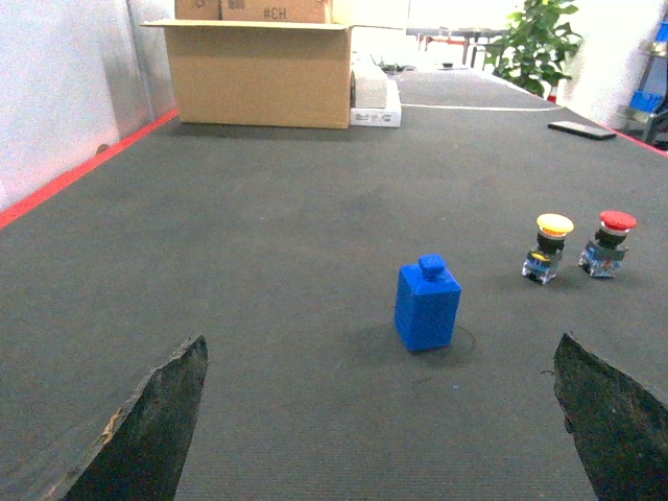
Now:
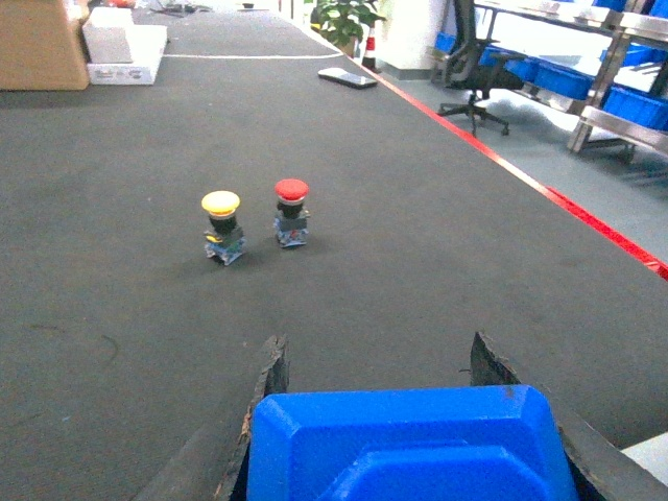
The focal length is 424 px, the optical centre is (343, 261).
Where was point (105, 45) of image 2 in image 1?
[367, 93]
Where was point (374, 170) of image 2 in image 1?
[651, 216]
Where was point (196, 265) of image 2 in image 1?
[513, 280]
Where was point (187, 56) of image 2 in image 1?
[416, 106]
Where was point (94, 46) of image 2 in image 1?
[358, 94]
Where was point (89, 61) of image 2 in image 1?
[352, 105]
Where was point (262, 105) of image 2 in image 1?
[505, 149]
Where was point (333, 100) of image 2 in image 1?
[574, 149]
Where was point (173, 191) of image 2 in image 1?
[459, 215]
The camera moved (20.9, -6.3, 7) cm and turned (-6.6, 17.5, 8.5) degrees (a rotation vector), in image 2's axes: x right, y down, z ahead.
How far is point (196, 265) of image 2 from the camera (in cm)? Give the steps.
In image 1: (513, 280)
Lens distortion: small
Without the rotation = (513, 280) rotated by (6.6, -17.5, -8.5) degrees = (373, 217)
Shift in x = 373 - 196 = 177 px
Pixels from centre = 373 - 343 = 30 px
Depth = (focal length * move right - pixels from centre * move ahead) / shift = (424 * 20.9 - 30 * 7) / 177 = (8861.6 - 210) / 177 = 8651.6 / 177 = 48.9 cm
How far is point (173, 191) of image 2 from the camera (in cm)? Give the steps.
In image 1: (459, 215)
Lens distortion: small
Without the rotation = (459, 215) rotated by (6.6, -17.5, -8.5) degrees = (316, 160)
Shift in x = 316 - 173 = 143 px
Pixels from centre = 316 - 343 = -27 px
Depth = (focal length * move right - pixels from centre * move ahead) / shift = (424 * 20.9 - (-27) * 7) / 143 = (8861.6 - (-189)) / 143 = 9050.6 / 143 = 63.3 cm
